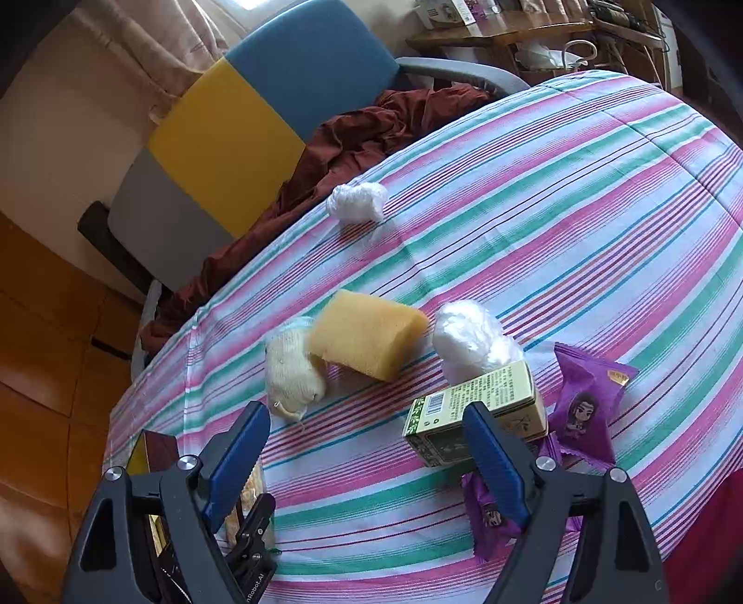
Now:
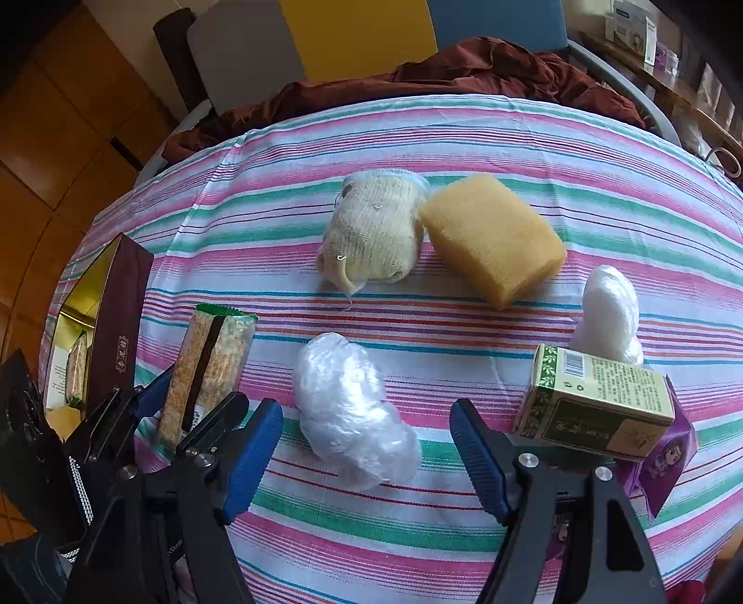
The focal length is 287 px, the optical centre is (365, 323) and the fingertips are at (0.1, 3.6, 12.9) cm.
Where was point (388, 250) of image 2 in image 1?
[299, 386]
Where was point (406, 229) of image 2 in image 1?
[304, 366]
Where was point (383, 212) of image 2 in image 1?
[286, 363]
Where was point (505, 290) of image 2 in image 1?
[374, 376]
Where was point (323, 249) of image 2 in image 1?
[268, 400]
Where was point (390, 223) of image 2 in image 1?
[292, 368]
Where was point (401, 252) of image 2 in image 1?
[308, 382]
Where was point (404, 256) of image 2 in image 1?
[311, 383]
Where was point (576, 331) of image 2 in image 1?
[445, 368]
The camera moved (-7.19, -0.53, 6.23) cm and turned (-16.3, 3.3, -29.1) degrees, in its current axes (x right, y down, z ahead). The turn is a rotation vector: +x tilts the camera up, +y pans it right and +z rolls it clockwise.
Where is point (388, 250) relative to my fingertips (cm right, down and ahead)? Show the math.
Match in image 1: (299, 386)
Lens distortion: small
Corrected for the turn = (299, 386) rotated by (16.3, -3.3, 29.1) degrees = (280, 263)
Disparity in x = 280 - 388 = -108 px
Pixels from centre = 280 - 365 = -85 px
Depth = (focal length · move right - pixels from centre · move ahead) / disparity = (287 · (-7.19) - (-85) · 6.23) / (-108) = (-2063.53 - (-529.55)) / (-108) = -1533.98 / (-108) = 14.2 cm
Right of the camera = (x - centre x) · depth / focal length = (388 - 365) · 14.2 / 287 = 1.1 cm
Down from the camera = (y - centre y) · depth / focal length = (250 - 323) · 14.2 / 287 = -3.6 cm
From the fingertips = (right, down, depth) - fingertips = (1.1, -3.6, 14.2) - (0.1, 3.6, 12.9) = (1.0, -7.2, 1.3) cm
Is that point where the fingertips would close? no
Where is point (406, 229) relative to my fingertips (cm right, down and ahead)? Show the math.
Match in image 1: (304, 366)
Lens distortion: small
Corrected for the turn = (304, 366) rotated by (16.3, -3.3, 29.1) degrees = (293, 247)
Disparity in x = 293 - 406 = -113 px
Pixels from centre = 293 - 365 = -72 px
Depth = (focal length · move right - pixels from centre · move ahead) / disparity = (287 · (-7.19) - (-72) · 6.23) / (-113) = (-2063.53 - (-448.56)) / (-113) = -1614.97 / (-113) = 14.3 cm
Right of the camera ≈ 2.2 cm
Down from the camera ≈ -4.9 cm
From the fingertips = (right, down, depth) - fingertips = (2.2, -4.9, 14.3) - (0.1, 3.6, 12.9) = (2.1, -8.5, 1.4) cm
Is that point where the fingertips would close? no
